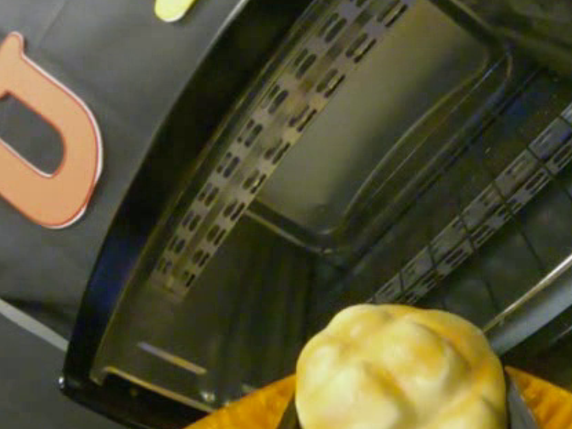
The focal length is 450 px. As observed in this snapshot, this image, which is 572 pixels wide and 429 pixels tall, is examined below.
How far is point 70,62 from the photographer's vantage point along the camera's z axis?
55.2 cm

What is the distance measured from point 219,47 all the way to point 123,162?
0.562 meters

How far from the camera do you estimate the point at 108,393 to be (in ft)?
0.633

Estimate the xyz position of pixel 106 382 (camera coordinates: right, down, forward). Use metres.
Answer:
(-0.095, 0.093, 0.194)

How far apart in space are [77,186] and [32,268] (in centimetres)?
26.2

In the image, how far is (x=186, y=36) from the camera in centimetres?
52.6

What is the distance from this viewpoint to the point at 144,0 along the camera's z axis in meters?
0.517

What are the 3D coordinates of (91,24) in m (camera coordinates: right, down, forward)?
(-0.297, -0.292, 0.530)

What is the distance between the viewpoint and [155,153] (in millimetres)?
123

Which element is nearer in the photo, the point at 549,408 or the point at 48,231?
the point at 549,408

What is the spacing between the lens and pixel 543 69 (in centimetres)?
25.5

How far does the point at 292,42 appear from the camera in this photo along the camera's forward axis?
0.338 ft

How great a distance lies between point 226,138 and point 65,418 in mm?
718

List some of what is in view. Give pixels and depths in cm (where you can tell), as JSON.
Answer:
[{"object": "black electric oven", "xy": [477, 108]}, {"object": "golden bun", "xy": [403, 399], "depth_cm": 10.2}]

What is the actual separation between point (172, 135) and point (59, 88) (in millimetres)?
579

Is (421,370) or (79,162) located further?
(79,162)

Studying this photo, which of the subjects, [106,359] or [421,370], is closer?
[421,370]

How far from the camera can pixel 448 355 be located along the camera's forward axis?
10.7cm
